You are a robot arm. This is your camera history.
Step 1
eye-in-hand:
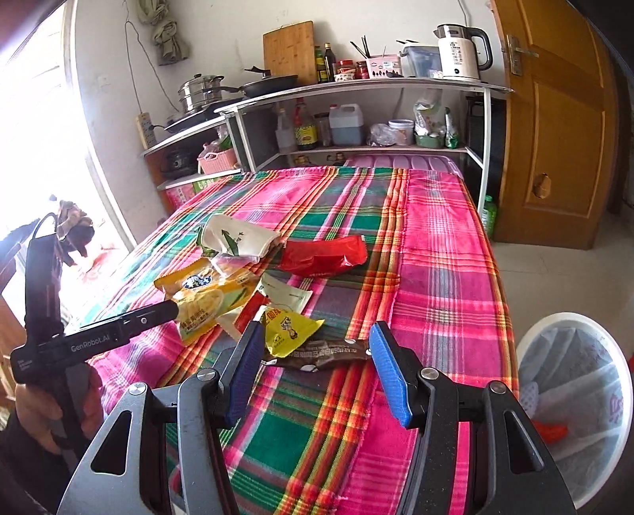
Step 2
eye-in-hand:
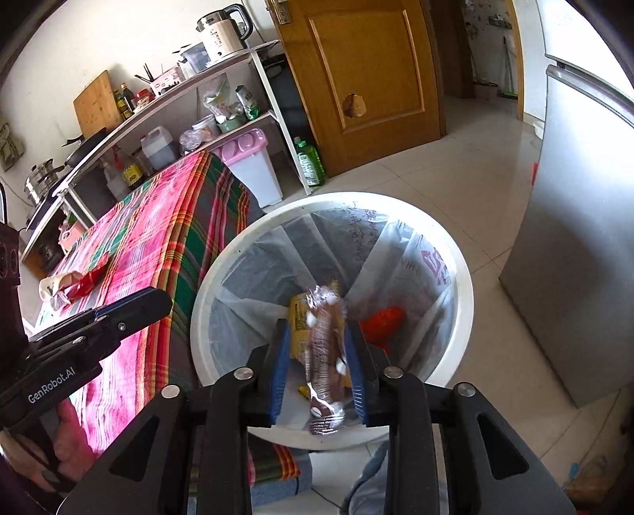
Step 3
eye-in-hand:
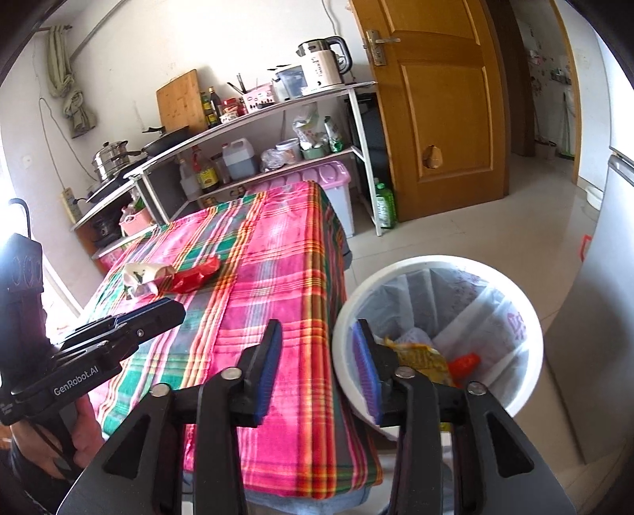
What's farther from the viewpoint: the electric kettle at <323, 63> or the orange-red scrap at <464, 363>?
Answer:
The electric kettle
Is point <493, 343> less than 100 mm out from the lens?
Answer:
Nope
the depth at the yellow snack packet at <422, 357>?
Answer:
280 mm
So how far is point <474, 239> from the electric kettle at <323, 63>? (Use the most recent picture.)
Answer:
1003 mm
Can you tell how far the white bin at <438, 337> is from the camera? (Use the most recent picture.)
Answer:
348 mm
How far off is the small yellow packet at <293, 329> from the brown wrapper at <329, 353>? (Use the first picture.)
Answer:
33 mm
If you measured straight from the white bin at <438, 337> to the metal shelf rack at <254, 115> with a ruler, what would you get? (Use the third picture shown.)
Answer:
960 mm
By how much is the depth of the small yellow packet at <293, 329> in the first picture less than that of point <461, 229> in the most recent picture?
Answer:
871 mm
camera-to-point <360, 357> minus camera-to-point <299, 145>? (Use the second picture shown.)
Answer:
-920 mm
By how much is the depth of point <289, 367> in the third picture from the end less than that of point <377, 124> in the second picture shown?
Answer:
867 mm
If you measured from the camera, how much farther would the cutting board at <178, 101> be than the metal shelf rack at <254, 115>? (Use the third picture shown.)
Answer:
172 mm
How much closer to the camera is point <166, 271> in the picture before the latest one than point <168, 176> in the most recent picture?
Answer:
909 mm
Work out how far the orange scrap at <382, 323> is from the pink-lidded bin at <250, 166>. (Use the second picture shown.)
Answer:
920 mm
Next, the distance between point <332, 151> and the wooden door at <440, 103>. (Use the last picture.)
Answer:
616 mm
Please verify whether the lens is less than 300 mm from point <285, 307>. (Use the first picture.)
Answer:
Yep
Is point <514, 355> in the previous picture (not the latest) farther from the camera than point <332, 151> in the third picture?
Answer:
Nope
